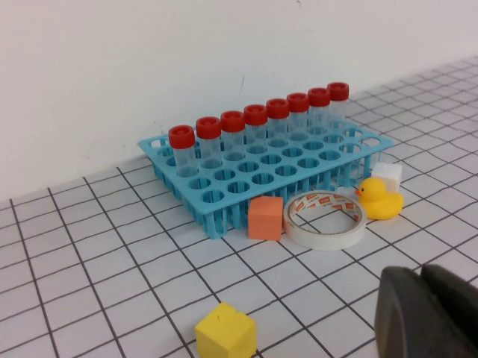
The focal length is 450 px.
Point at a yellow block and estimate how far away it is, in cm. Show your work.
Position in the image: (226, 332)
Endpoints: (195, 330), (255, 330)
Span in the image = 255 - 195 = 60 px
Actual span ≈ 4.7 cm
Depth = focal length × actual span / span in the image = 450 × 4.7 / 60 = 35.2 cm
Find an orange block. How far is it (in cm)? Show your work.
Position in the image: (264, 216)
Endpoints: (263, 239), (266, 196)
Span in the image = √((266 - 263)² + (239 - 196)²) = 43 px
Actual span ≈ 4.7 cm
Depth = focal length × actual span / span in the image = 450 × 4.7 / 43 = 49.2 cm
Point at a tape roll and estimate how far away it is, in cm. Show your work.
Position in the image: (306, 238)
Endpoints: (284, 220), (366, 220)
Span in the image = 366 - 284 = 82 px
Actual span ≈ 9.0 cm
Depth = focal length × actual span / span in the image = 450 × 9.0 / 82 = 49.4 cm
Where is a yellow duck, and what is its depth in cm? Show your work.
Position in the image: (382, 205)
Endpoints: (359, 188), (396, 214)
Span in the image = √((396 - 359)² + (214 - 188)²) = 45 px
Actual span ≈ 5.2 cm
Depth = focal length × actual span / span in the image = 450 × 5.2 / 45 = 52.0 cm
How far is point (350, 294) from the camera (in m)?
0.430
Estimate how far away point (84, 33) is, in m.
0.570
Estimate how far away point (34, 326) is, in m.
0.410
